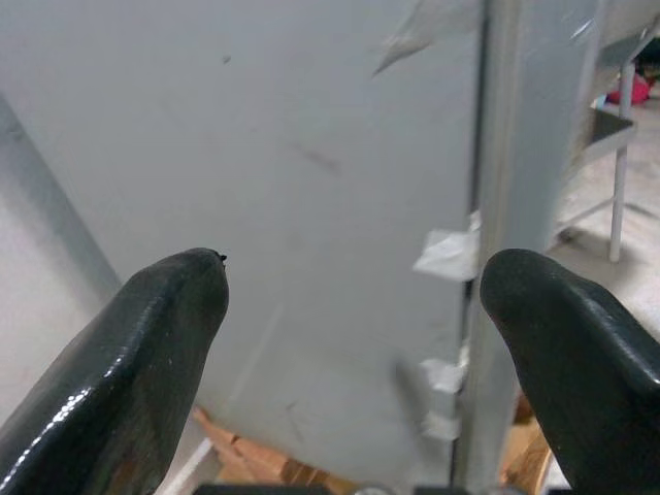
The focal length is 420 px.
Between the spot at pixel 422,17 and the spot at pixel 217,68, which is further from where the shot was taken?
the spot at pixel 217,68

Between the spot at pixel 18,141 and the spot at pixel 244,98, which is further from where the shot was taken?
the spot at pixel 18,141

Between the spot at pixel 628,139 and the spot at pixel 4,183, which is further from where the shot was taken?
the spot at pixel 628,139

